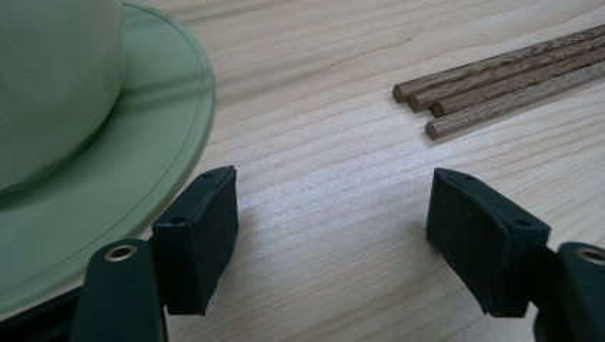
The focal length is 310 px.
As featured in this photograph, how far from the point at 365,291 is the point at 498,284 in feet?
0.131

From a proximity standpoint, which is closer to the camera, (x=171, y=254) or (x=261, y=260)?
(x=171, y=254)

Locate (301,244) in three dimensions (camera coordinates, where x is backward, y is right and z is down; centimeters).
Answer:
(-10.3, 0.0, 2.4)

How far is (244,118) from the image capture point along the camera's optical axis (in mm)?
129

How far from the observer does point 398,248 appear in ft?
0.335

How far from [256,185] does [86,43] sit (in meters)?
0.065

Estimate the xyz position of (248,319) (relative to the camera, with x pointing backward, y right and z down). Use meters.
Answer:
(-0.091, -0.016, 0.044)

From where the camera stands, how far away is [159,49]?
14.4 centimetres

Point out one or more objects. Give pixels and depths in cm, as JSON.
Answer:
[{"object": "green plate", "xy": [150, 164], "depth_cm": 11.3}]

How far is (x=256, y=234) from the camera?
0.104 meters

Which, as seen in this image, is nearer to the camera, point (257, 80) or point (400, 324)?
point (400, 324)

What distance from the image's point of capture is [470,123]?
0.124m

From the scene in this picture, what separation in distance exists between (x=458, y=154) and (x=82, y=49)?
0.129m

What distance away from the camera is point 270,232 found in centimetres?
10.5

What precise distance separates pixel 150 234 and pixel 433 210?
9.0 cm

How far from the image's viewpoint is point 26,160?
92 millimetres

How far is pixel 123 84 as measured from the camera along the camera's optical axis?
0.434ft

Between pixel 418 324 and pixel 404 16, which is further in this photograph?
pixel 404 16
